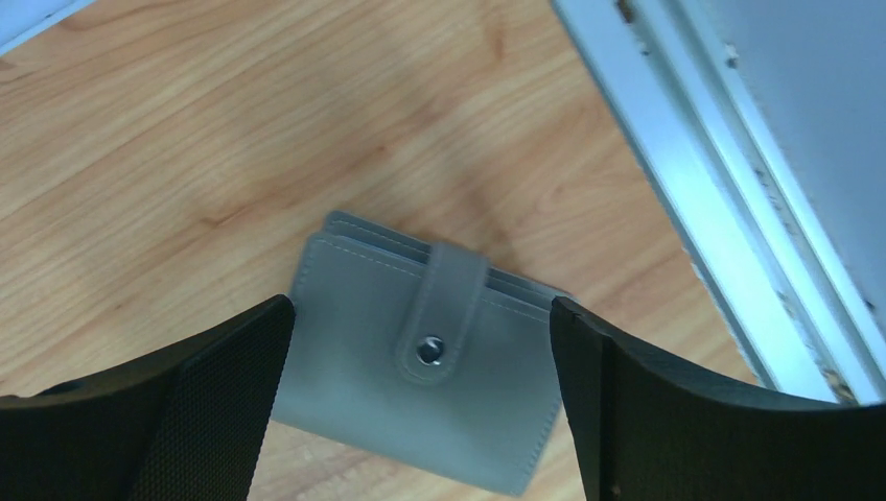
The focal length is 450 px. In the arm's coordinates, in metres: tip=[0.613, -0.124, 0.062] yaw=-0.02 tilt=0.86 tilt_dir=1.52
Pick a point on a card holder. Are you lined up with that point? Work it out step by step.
Card holder: pixel (419, 378)
Going straight down, the gripper lands at: (421, 304)
Offset right in the image ≈ 0.000 m
Offset up in the image ≈ -0.026 m
Image right, in the arm's axes = (cos(yaw), sin(yaw)) = (cos(-0.02), sin(-0.02)) = (1.000, -0.020)
Image up, in the arm's axes = (-sin(yaw), cos(yaw)) = (0.020, 1.000)
Move = offset right × image right + offset up × image up = 0.000 × (1.000, -0.020) + (-0.026) × (0.020, 1.000) = (-0.001, -0.026) m
Goal = tip + move = (0.613, -0.124) + (-0.001, -0.026) = (0.612, -0.150) m
Distance to move = √((-0.001)² + (-0.026)²) = 0.026 m
Lined up (within 0.02 m)? 0.026 ≥ 0.02, so no
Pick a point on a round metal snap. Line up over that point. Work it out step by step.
Round metal snap: pixel (428, 352)
Going straight down, the gripper lands at: (421, 304)
Offset right in the image ≈ 0.003 m
Offset up in the image ≈ -0.017 m
Image right, in the arm's axes = (cos(yaw), sin(yaw)) = (cos(-0.02), sin(-0.02)) = (1.000, -0.020)
Image up, in the arm's axes = (-sin(yaw), cos(yaw)) = (0.020, 1.000)
Move = offset right × image right + offset up × image up = 0.003 × (1.000, -0.020) + (-0.017) × (0.020, 1.000) = (0.003, -0.017) m
Goal = tip + move = (0.613, -0.124) + (0.003, -0.017) = (0.616, -0.141) m
Distance to move = √(0.003² + (-0.017)²) = 0.017 m
Lined up before the move (within 0.02 m)? 0.017 < 0.02, so yes
